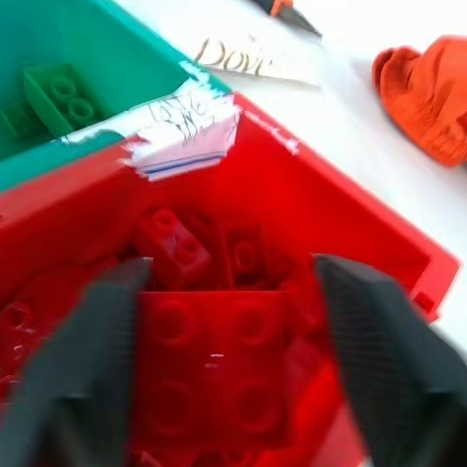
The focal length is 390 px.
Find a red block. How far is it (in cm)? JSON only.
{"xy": [210, 353], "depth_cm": 8.7}
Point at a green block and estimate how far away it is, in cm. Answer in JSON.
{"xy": [59, 96], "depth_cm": 19.9}
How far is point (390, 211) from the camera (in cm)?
15.5
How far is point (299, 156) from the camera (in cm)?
16.1
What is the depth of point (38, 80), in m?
0.198
